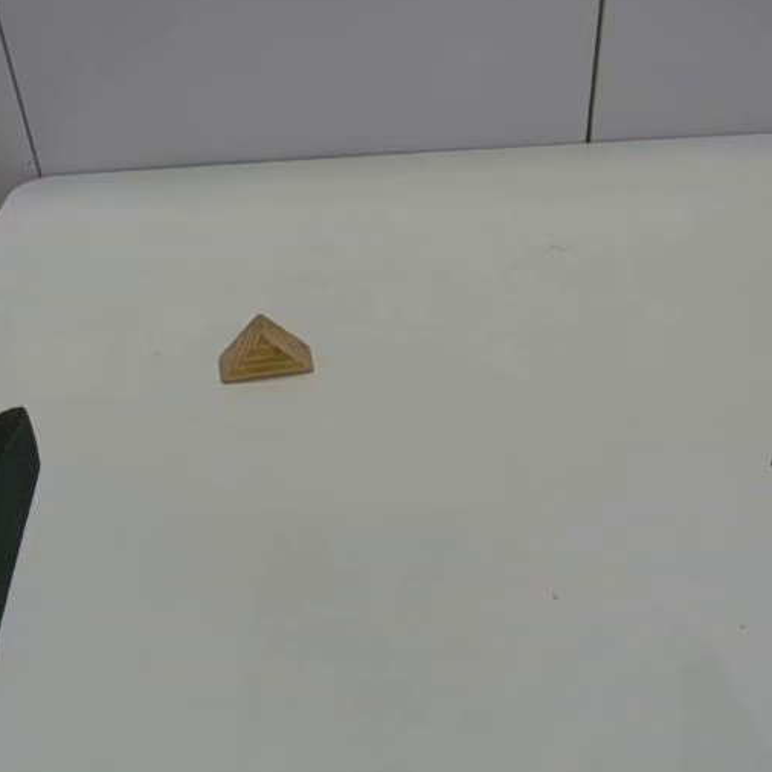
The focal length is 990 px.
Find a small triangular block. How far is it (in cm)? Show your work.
Location: (269, 353)
Endpoints: (224, 351), (301, 341)
Apparent size = sqrt((301 - 224)**2 + (351 - 341)**2) = 78 px
Physical size ~ 4.0 cm
Distance = focal length * physical size / apparent size = 990 * 4.0 / 78 = 50.8 cm
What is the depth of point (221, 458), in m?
0.460
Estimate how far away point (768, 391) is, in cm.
47.5
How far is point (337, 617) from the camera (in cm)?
38.1
